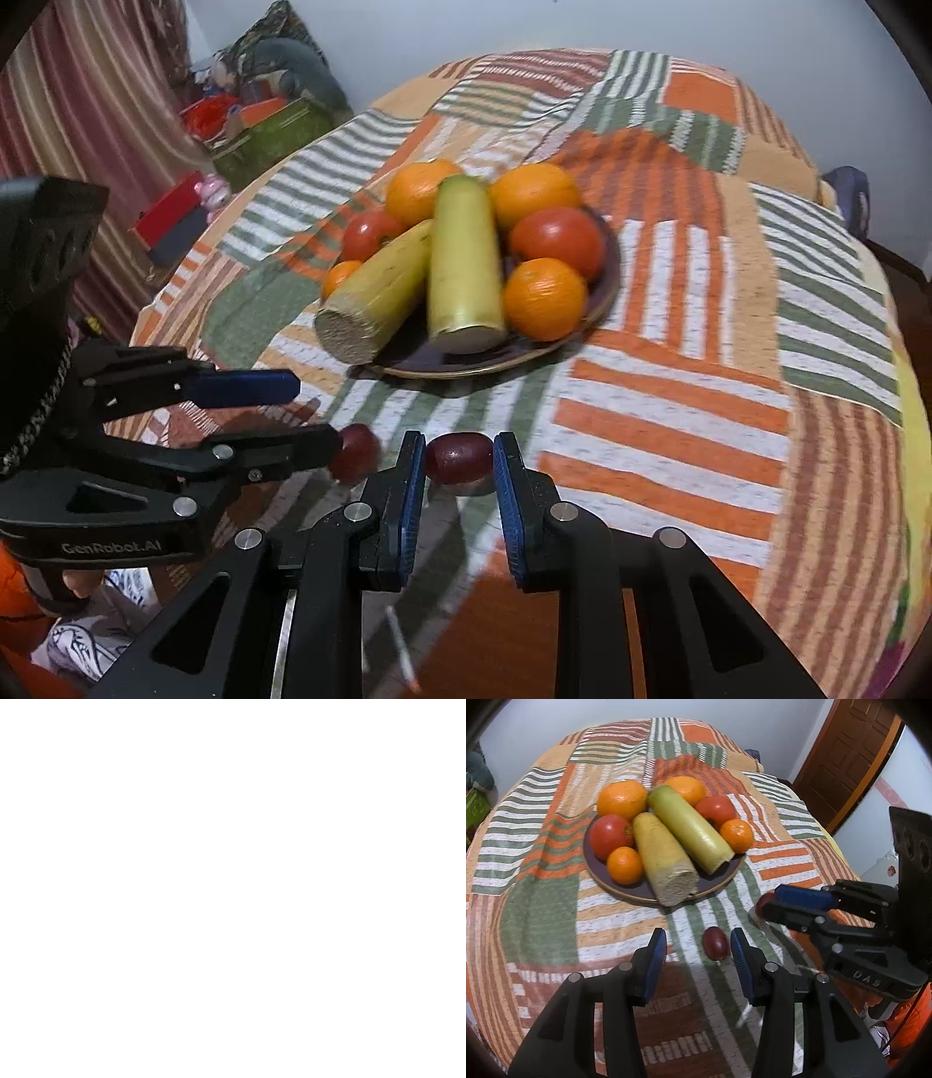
<question>What is the depth value of the spot at pixel 592,870?</question>
<answer>About 145 mm from the camera.</answer>
<question>the depth at the loose red fruit at pixel 716,943?</question>
<answer>I'd estimate 130 mm.</answer>
<question>From where this photo was taken, how far away is the dark plate at pixel 594,865?</question>
<answer>About 150 mm.</answer>
<question>Between the spot at pixel 653,886 and the spot at pixel 786,873, what's closest to the camera?</question>
<answer>Pretty sure it's the spot at pixel 653,886.</answer>
<question>How far back from the lens is the spot at pixel 721,775?</question>
<answer>About 307 mm from the camera.</answer>
<question>I want to know how far the spot at pixel 727,751 is from the camera.</question>
<answer>The spot at pixel 727,751 sits about 396 mm away.</answer>
<question>From the camera, how far is the spot at pixel 691,1025?</question>
<answer>Around 102 mm.</answer>
<question>Estimate depth: the spot at pixel 704,932.</question>
<answer>Looks like 148 mm.</answer>
